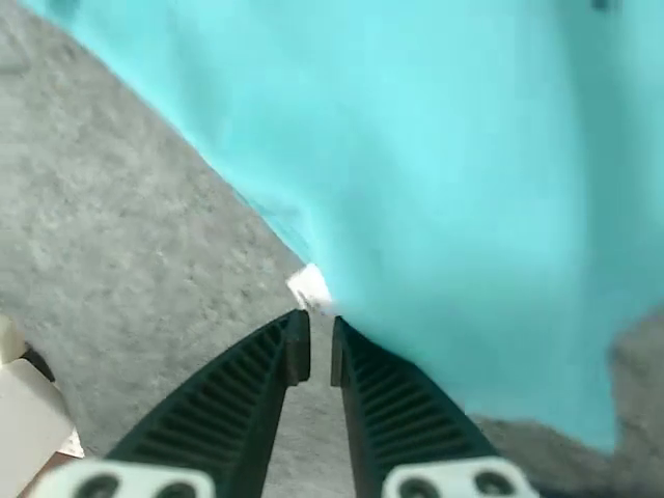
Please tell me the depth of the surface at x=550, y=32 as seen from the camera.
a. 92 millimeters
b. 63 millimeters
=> a. 92 millimeters
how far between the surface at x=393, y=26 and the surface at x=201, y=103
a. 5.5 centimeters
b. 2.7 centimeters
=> a. 5.5 centimeters
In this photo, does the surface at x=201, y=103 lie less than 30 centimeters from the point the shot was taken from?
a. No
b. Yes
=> b. Yes
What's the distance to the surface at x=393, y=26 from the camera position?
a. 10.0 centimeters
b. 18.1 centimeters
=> a. 10.0 centimeters
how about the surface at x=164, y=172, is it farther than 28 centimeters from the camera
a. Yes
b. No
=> b. No
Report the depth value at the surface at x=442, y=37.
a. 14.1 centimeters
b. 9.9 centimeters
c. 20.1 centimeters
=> b. 9.9 centimeters
